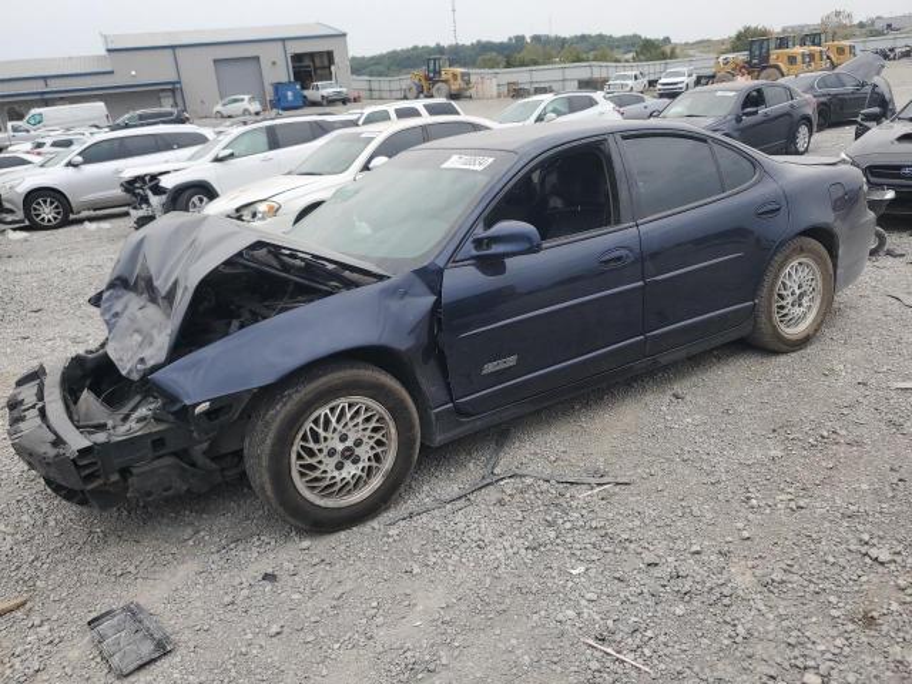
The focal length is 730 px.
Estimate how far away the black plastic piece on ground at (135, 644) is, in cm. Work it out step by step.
Endpoints: (98, 653), (157, 621)
Physical size ≈ 25.4 cm
Size in pixels = √((157 − 98)² + (653 − 621)²) = 67 px
Depth = focal length × physical size / size in pixels = 730 × 25.4 / 67 = 276.7 cm
